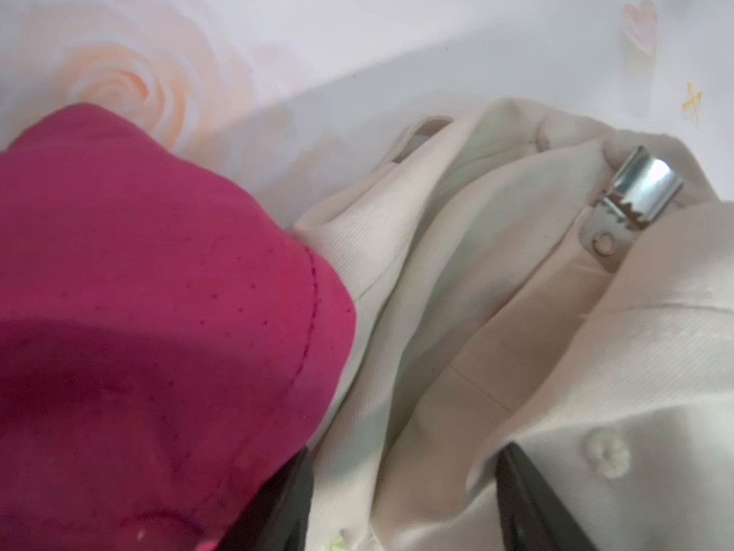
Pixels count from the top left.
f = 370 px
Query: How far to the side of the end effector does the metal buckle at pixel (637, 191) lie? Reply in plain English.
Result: Should be 2.8 inches right.
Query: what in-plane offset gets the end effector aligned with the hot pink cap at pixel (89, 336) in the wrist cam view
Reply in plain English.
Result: Translate 2.3 inches left and 1.8 inches up.
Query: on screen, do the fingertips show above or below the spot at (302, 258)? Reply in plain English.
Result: The fingertips appear below the spot at (302, 258) in the picture.
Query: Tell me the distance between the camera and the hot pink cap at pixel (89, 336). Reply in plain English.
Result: Depth: 2.7 inches.
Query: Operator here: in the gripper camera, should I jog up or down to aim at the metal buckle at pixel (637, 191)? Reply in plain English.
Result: In the picture, up.
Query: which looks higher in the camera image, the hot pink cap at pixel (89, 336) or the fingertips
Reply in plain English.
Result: In the camera image, the hot pink cap at pixel (89, 336) appears higher than the fingertips.
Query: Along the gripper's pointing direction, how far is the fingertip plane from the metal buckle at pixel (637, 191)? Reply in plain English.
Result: 2.0 inches.
